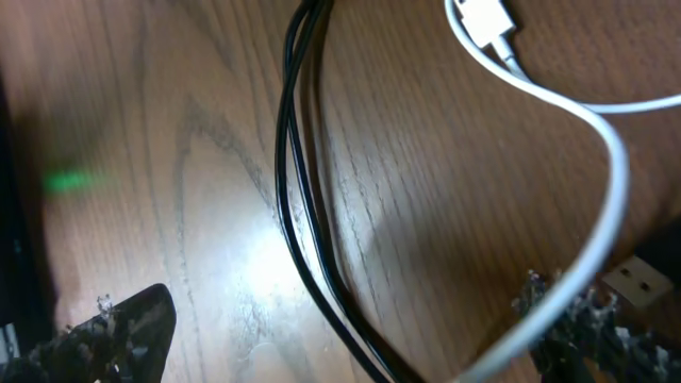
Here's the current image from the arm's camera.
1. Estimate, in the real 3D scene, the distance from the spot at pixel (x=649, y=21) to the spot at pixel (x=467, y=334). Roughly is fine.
Roughly 13 cm.
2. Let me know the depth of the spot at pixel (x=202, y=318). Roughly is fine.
Roughly 19 cm.
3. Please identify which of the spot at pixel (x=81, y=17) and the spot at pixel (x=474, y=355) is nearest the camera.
The spot at pixel (x=474, y=355).
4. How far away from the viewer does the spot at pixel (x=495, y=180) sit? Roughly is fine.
Roughly 13 cm.
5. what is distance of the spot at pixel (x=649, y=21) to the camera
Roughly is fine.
Roughly 11 cm.
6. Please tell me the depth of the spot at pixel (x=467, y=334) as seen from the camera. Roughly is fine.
Roughly 14 cm.
